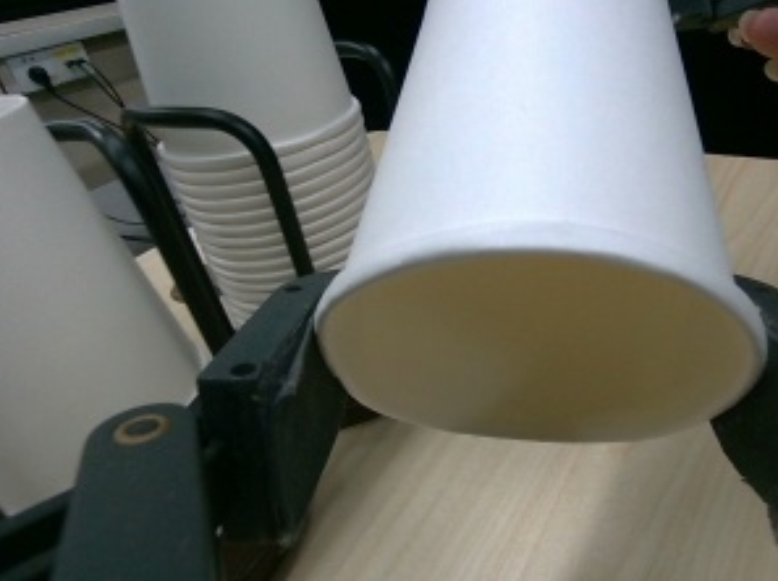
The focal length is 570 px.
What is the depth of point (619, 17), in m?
0.079
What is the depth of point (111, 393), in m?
0.145
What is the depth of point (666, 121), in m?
0.072
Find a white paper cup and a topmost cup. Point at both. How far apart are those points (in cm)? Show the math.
White paper cup: at (538, 312), depth: about 6.5 cm
Topmost cup: at (231, 48), depth: about 17.3 cm
Difference in the image plane: about 10.9 cm
Depth difference = 17.3 - 6.5 = 10.8 cm
Distance = sqrt(difference in the image plane^2 + depth difference^2) = sqrt(10.9^2 + 10.8^2) = 15.3 cm
